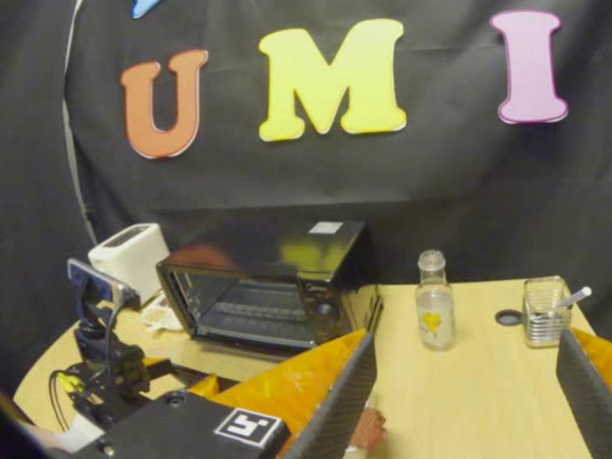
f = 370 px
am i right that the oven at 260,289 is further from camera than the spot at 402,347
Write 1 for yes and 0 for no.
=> 1
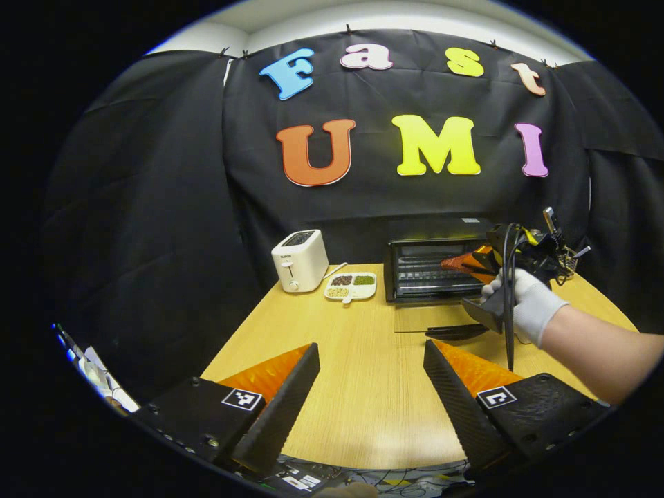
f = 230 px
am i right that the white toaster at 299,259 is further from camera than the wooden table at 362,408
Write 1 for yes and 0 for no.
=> 1
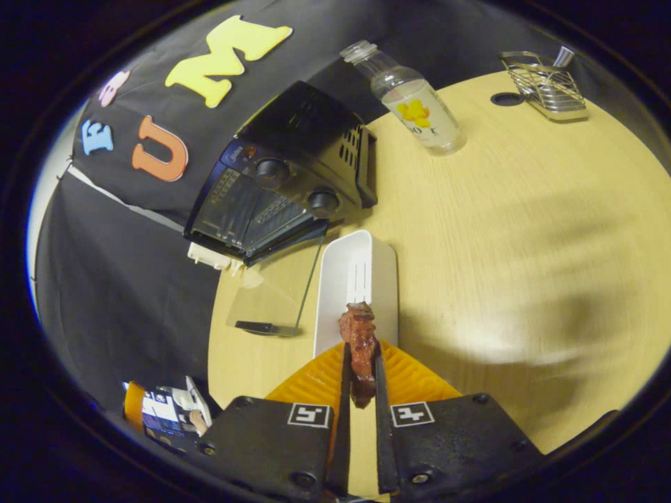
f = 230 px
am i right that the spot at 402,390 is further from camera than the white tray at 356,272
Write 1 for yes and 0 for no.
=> 0
